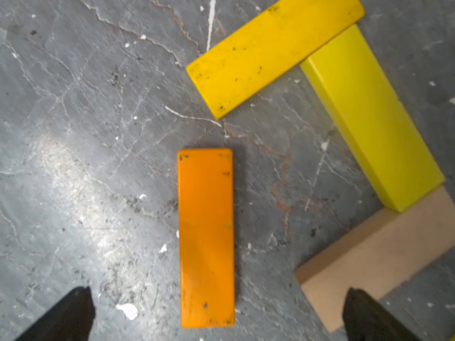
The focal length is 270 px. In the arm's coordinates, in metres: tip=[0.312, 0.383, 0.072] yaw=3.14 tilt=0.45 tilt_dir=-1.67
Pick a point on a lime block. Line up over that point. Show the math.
Lime block: at (370, 120)
Spot straight below the gripper: (220, 251)
Gap right in the image ≈ 0.075 m
Gap up in the image ≈ 0.062 m
Image right, in the arm's axes = (cos(yaw), sin(yaw)) = (cos(3.14), sin(3.14)) = (-1.000, 0.002)
Image up, in the arm's axes = (-sin(yaw), cos(yaw)) = (-0.002, -1.000)
Move = gap right * image right + gap up * image up = 0.075 * (-1.000, 0.002) + 0.062 * (-0.002, -1.000) = (-0.075, -0.062) m
Target = tip + move = (0.312, 0.383) + (-0.075, -0.062) = (0.237, 0.321) m
Distance to move = sqrt((-0.075)^2 + (-0.062)^2) = 0.097 m
Already lined up (within 0.02 m)? 0.097 >= 0.02, so no
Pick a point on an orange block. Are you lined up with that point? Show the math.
Orange block: at (205, 239)
Spot straight below the gripper: (220, 251)
Gap right in the image ≈ -0.008 m
Gap up in the image ≈ 0.005 m
Image right, in the arm's axes = (cos(yaw), sin(yaw)) = (cos(3.14), sin(3.14)) = (-1.000, 0.002)
Image up, in the arm's axes = (-sin(yaw), cos(yaw)) = (-0.002, -1.000)
Move = gap right * image right + gap up * image up = -0.008 * (-1.000, 0.002) + 0.005 * (-0.002, -1.000) = (0.008, -0.005) m
Target = tip + move = (0.312, 0.383) + (0.008, -0.005) = (0.320, 0.378) m
Distance to move = sqrt(0.008^2 + (-0.005)^2) = 0.009 m
Lined up (within 0.02 m)? 0.009 < 0.02, so yes
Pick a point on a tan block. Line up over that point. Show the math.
Tan block: at (383, 256)
Spot straight below the gripper: (220, 251)
Gap right in the image ≈ 0.084 m
Gap up in the image ≈ -0.003 m
Image right, in the arm's axes = (cos(yaw), sin(yaw)) = (cos(3.14), sin(3.14)) = (-1.000, 0.002)
Image up, in the arm's axes = (-sin(yaw), cos(yaw)) = (-0.002, -1.000)
Move = gap right * image right + gap up * image up = 0.084 * (-1.000, 0.002) + (-0.003) * (-0.002, -1.000) = (-0.084, 0.003) m
Target = tip + move = (0.312, 0.383) + (-0.084, 0.003) = (0.228, 0.386) m
Distance to move = sqrt((-0.084)^2 + 0.003^2) = 0.084 m
Already lined up (within 0.02 m)? 0.084 >= 0.02, so no
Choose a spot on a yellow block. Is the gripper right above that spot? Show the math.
Yellow block: at (274, 40)
Spot straight below the gripper: (220, 251)
Gap right in the image ≈ 0.026 m
Gap up in the image ≈ 0.098 m
Image right, in the arm's axes = (cos(yaw), sin(yaw)) = (cos(3.14), sin(3.14)) = (-1.000, 0.002)
Image up, in the arm's axes = (-sin(yaw), cos(yaw)) = (-0.002, -1.000)
Move = gap right * image right + gap up * image up = 0.026 * (-1.000, 0.002) + 0.098 * (-0.002, -1.000) = (-0.026, -0.098) m
Target = tip + move = (0.312, 0.383) + (-0.026, -0.098) = (0.286, 0.285) m
Distance to move = sqrt((-0.026)^2 + (-0.098)^2) = 0.101 m
Lined up (within 0.02 m)? 0.101 >= 0.02, so no
